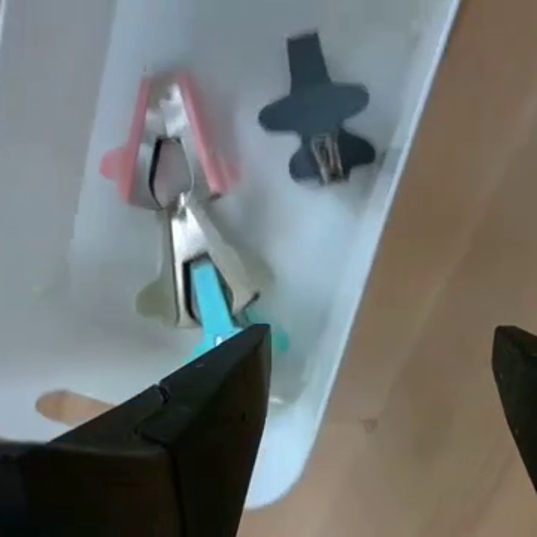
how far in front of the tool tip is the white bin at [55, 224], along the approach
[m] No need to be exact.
0.10
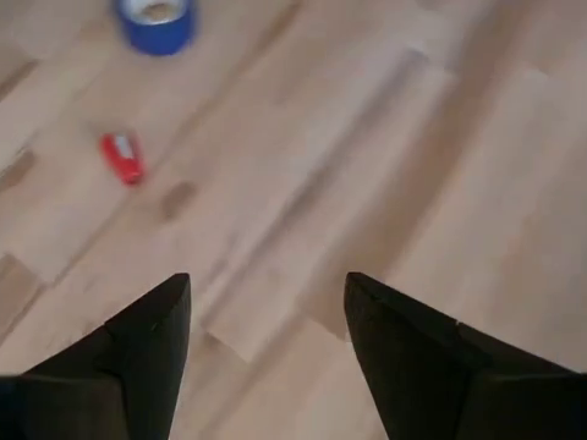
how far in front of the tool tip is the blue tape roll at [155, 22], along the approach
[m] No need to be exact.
0.25
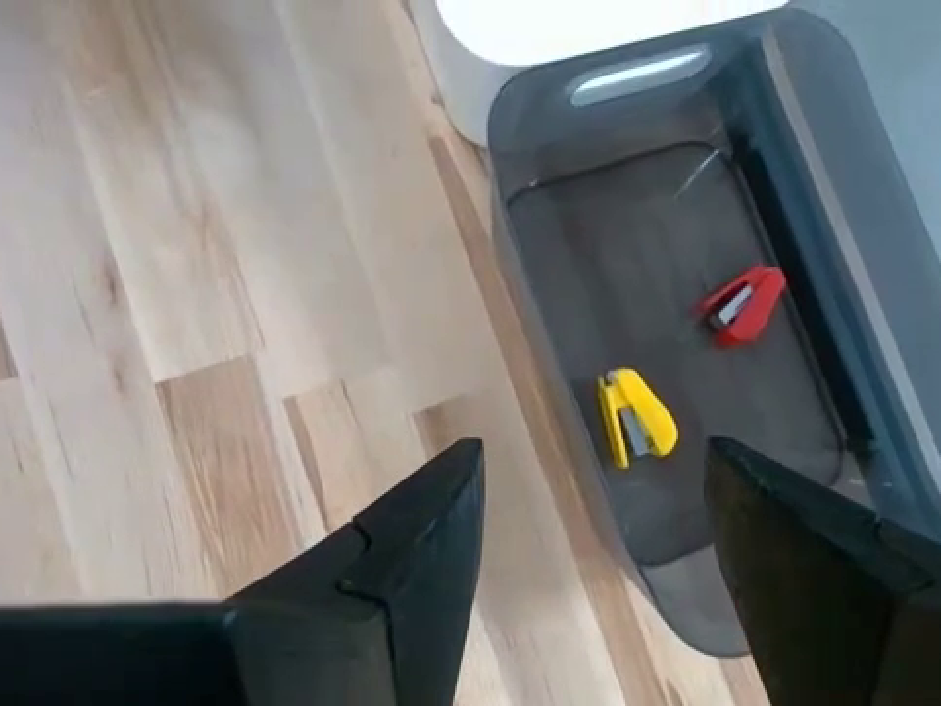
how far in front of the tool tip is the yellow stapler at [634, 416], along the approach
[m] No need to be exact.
0.14
